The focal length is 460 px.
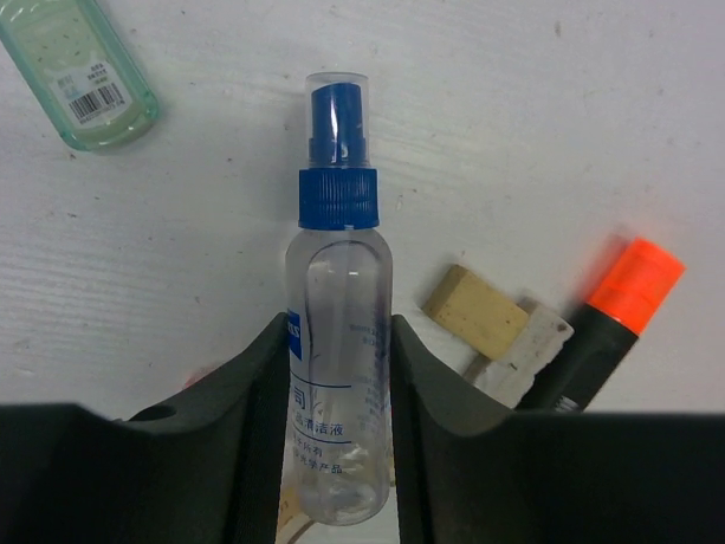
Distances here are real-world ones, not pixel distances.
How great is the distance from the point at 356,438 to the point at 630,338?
0.116 m

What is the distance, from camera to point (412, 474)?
0.272ft

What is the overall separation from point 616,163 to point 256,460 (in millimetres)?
166

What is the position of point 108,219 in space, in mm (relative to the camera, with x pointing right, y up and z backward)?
(-79, 16, -142)

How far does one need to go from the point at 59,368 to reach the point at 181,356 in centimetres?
3.8

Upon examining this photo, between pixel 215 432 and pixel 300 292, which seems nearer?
pixel 215 432

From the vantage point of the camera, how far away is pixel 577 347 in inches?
6.95

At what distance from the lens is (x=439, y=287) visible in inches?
6.63

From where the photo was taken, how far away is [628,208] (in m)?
0.182

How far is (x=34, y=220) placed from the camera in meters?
0.137

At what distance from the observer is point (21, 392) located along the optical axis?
0.147 metres

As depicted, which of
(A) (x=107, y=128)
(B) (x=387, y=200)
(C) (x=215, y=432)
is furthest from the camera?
(B) (x=387, y=200)

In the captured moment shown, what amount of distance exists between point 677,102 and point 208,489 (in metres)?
0.206

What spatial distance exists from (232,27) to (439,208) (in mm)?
88

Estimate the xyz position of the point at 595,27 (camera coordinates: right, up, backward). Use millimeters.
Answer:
(84, 88, -163)

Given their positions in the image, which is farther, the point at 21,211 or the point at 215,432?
the point at 21,211

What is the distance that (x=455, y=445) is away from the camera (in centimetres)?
4.4

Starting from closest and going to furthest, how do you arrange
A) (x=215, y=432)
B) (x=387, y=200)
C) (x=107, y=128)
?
(x=215, y=432), (x=107, y=128), (x=387, y=200)

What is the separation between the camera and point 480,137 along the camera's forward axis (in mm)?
163

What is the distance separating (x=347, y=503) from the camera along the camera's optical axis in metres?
0.137

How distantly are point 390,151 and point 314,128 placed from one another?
1.54 inches

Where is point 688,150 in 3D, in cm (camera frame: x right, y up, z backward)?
(13.1, 4.9, -18.3)

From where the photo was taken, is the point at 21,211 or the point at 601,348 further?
the point at 601,348
